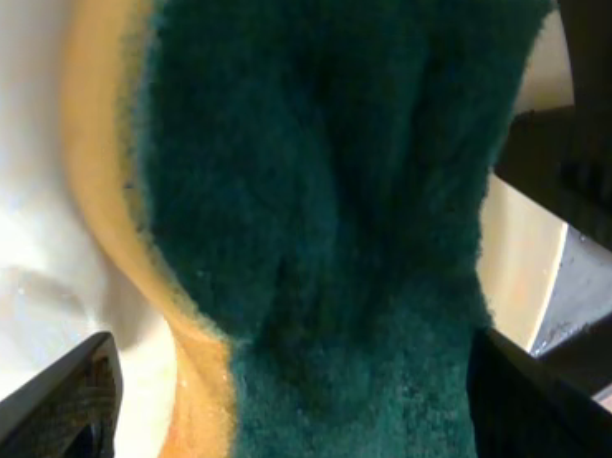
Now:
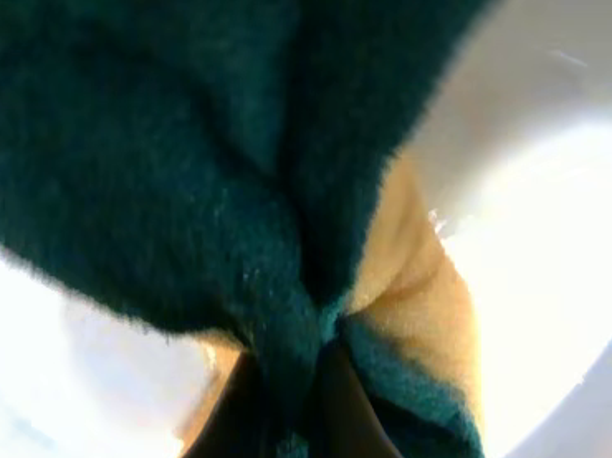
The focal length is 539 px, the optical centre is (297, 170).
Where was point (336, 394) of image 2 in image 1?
on the gripper
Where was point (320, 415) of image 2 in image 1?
on the gripper
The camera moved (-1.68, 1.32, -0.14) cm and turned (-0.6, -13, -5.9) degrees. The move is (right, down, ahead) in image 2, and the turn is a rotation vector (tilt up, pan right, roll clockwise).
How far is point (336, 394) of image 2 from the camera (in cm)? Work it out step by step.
Match in image 1: it moves with the camera, so can't triangulate
Depth: about 7.0 cm
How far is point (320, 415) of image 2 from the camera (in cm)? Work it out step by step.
Match in image 1: it moves with the camera, so can't triangulate
Depth: about 6.9 cm
